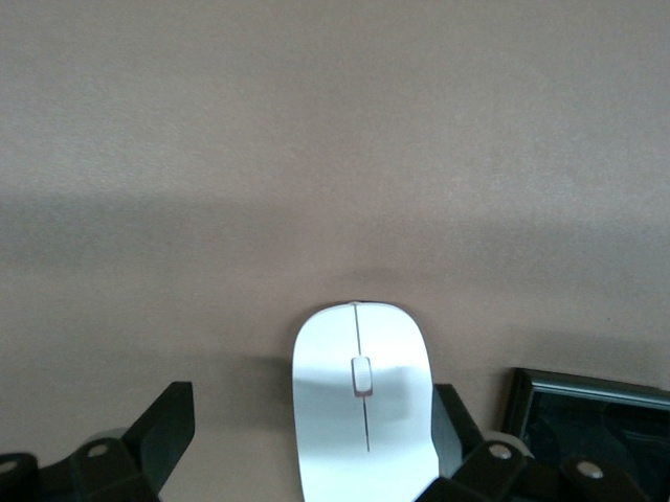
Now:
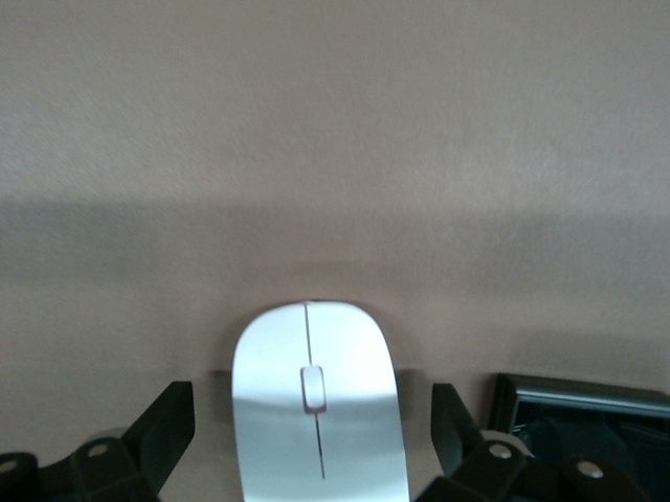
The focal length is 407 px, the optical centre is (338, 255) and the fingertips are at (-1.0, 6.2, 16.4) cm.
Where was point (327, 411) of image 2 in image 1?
[373, 395]
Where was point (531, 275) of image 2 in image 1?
[546, 284]
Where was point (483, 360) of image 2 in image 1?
[502, 356]
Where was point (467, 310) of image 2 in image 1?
[490, 312]
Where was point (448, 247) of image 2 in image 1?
[476, 258]
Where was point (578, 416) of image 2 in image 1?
[586, 406]
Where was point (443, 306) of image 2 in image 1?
[470, 309]
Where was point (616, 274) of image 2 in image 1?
[620, 285]
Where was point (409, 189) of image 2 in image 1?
[444, 208]
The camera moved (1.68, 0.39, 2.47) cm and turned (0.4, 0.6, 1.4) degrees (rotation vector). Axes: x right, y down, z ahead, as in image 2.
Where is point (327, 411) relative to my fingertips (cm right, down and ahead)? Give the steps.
In image 1: (373, 395)
Lens distortion: small
Corrected for the turn = (373, 395) rotated by (-0.4, -0.6, -1.4) degrees = (372, 397)
Disparity in x = 372 - 327 = 45 px
Pixels from centre = 372 - 338 = 34 px
Depth = (focal length * move right - pixels from centre * move ahead) / disparity = (407 * 1.68 - 34 * 2.47) / 45 = (683.76 - 83.98) / 45 = 599.78 / 45 = 13.3 cm
Right of the camera = (x - centre x) * depth / focal length = (327 - 338) * 13.3 / 407 = -0.4 cm
Down from the camera = (y - centre y) * depth / focal length = (411 - 255) * 13.3 / 407 = 5.1 cm
Offset = (right, down, depth) - fingertips = (-0.4, 5.1, 13.3) - (-1.0, 6.2, 16.4) = (0.6, -1.1, -3.1) cm
Between the fingers? maybe
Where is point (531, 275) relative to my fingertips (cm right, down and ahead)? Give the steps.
In image 1: (546, 284)
Lens distortion: small, but there's too little parallax to triangulate reliably
Estimated depth ≈ 15.0 cm
Right of the camera = (x - centre x) * depth / focal length = (531 - 338) * 15.0 / 407 = 7.1 cm
Down from the camera = (y - centre y) * depth / focal length = (275 - 255) * 15.0 / 407 = 0.7 cm
Offset = (right, down, depth) - fingertips = (7.1, 0.7, 15.0) - (-1.0, 6.2, 16.4) = (8.1, -5.5, -1.4) cm
Between the fingers? no
